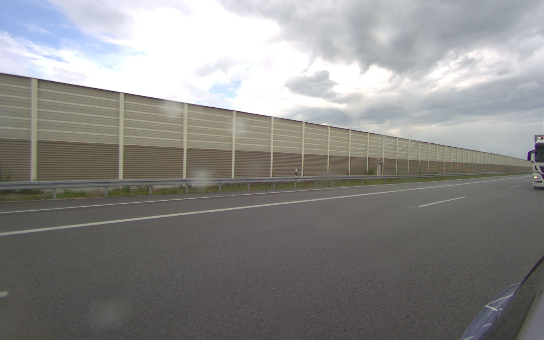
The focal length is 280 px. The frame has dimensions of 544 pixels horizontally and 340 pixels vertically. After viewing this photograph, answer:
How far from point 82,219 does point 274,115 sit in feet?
61.8

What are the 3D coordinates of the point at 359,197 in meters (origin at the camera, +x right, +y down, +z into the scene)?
(4.34, 1.42, 13.32)

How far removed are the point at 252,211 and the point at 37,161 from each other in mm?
12537

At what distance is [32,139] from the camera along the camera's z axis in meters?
14.2

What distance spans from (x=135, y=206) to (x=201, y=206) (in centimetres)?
221

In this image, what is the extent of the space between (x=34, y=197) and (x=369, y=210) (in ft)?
49.5

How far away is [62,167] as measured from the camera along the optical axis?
1498 centimetres

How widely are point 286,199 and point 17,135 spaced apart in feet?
44.8

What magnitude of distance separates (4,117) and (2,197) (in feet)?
13.3

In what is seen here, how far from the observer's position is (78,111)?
50.9 ft

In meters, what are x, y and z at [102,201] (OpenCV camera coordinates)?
(-6.68, 1.35, 11.35)

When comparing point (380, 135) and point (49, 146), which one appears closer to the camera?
point (49, 146)

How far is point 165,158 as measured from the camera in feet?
60.8

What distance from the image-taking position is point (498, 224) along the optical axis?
23.8 ft

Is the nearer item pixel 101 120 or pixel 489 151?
pixel 101 120

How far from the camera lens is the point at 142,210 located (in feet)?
30.4

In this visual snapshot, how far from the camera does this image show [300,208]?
32.2 feet

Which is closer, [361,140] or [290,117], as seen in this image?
[290,117]

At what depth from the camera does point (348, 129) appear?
32.2m

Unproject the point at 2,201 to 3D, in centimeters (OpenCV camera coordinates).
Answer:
(-1083, 134, 1146)

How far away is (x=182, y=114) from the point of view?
19.4 metres

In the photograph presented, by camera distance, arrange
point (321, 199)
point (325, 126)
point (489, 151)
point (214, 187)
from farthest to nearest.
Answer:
point (489, 151), point (325, 126), point (214, 187), point (321, 199)

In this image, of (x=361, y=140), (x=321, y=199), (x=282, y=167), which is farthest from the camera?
(x=361, y=140)
